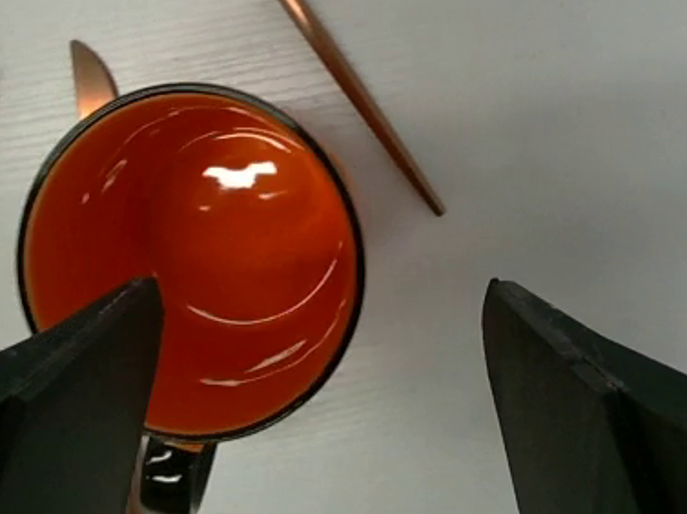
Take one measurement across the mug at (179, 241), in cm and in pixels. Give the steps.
True size ≈ 8.7 cm
Edge pixels: (96, 111), (288, 412)
Size in pixels = √((288 - 96)² + (412 - 111)²) = 357 px
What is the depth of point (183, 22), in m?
0.25
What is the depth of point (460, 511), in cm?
26.2
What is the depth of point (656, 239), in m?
0.25
